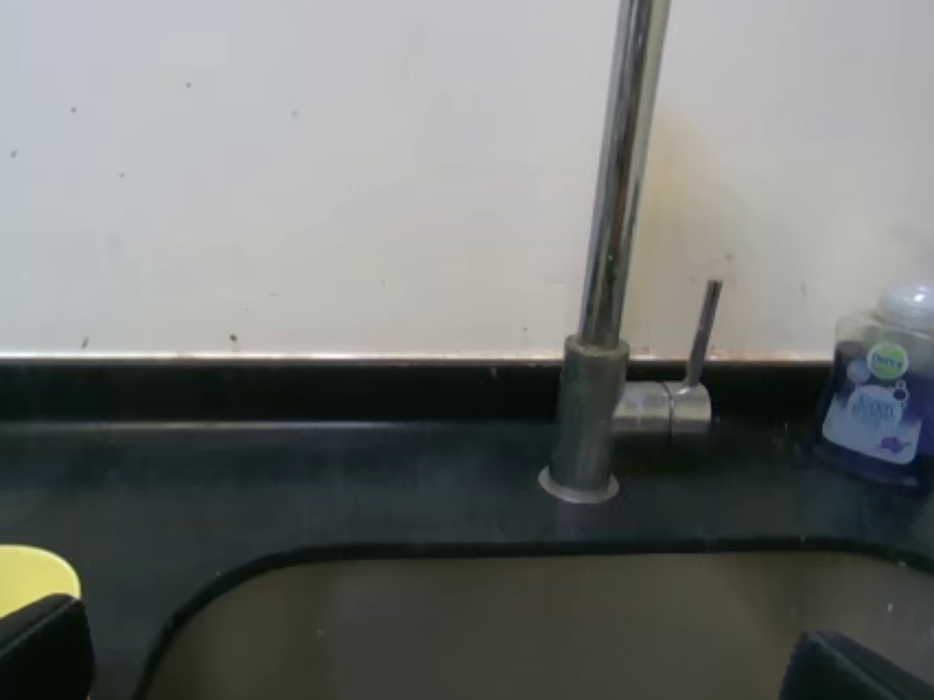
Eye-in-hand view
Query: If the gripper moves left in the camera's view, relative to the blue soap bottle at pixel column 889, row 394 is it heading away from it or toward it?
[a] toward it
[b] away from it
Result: [b]
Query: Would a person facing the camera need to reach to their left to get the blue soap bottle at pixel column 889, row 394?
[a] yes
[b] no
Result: [a]
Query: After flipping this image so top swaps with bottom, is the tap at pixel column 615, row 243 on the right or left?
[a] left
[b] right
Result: [b]
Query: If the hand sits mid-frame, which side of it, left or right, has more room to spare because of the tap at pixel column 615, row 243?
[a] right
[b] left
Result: [b]
